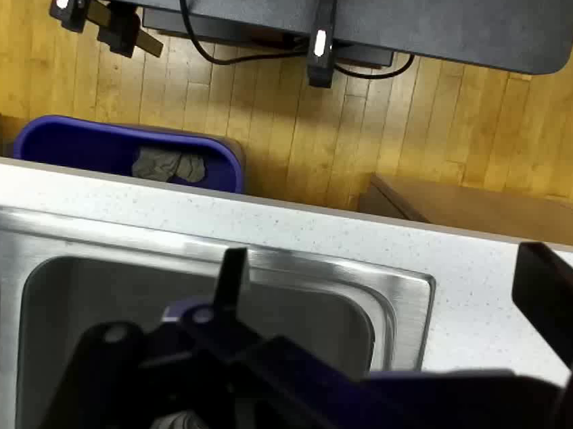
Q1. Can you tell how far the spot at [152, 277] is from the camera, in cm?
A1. Close to 61.5 cm.

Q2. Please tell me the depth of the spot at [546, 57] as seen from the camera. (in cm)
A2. Estimated at 40.9 cm.

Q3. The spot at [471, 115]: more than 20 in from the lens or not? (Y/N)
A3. Y

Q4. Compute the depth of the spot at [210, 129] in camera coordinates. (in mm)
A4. 1314 mm from the camera.

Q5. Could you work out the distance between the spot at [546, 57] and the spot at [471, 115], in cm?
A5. Looks like 94.6 cm.

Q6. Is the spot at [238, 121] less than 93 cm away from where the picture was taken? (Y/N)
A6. N

